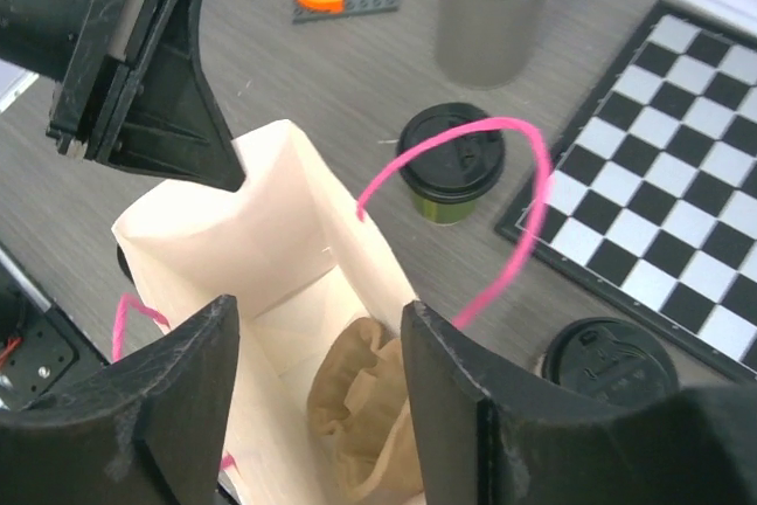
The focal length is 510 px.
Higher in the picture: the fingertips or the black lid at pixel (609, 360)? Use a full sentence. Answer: The fingertips are higher in the picture.
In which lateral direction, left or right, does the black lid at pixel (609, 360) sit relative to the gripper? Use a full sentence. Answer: Horizontally, the black lid at pixel (609, 360) is offset from the gripper to the right.
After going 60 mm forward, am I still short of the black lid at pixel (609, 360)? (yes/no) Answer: yes
